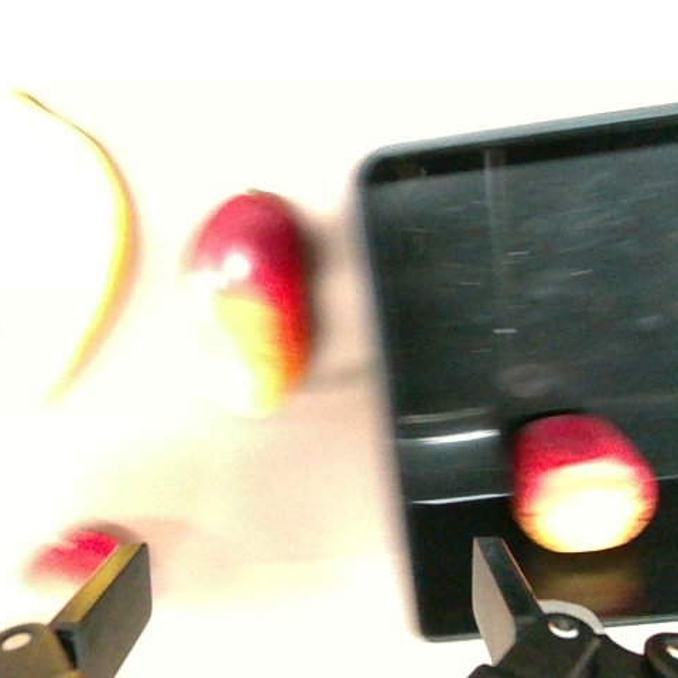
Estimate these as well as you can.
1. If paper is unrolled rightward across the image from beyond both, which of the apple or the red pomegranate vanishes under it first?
The red pomegranate.
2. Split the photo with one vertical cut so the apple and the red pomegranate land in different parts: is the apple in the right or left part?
Right.
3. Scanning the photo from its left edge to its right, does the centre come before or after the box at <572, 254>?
Before.
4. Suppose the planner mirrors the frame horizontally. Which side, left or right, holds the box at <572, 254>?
Left.
